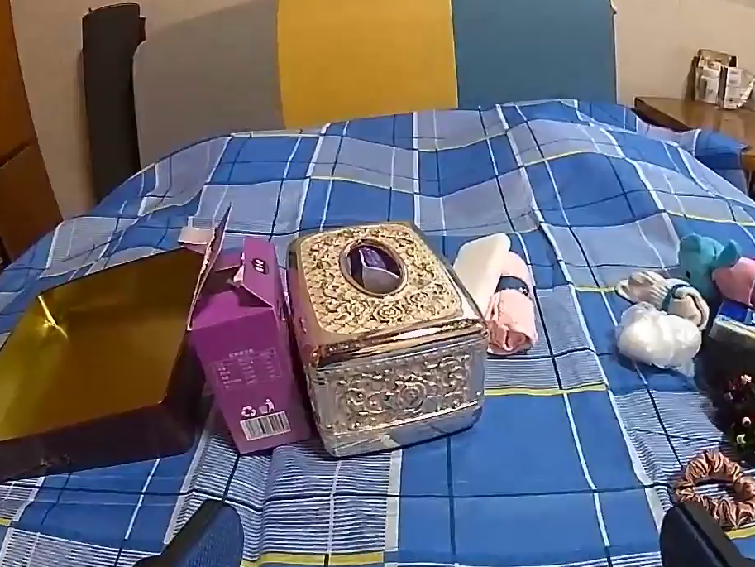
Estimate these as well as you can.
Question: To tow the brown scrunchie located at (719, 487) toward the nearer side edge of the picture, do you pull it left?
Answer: no

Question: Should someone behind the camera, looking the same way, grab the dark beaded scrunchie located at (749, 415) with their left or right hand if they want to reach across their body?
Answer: left

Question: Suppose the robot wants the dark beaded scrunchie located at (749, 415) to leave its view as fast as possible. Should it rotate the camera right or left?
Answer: left

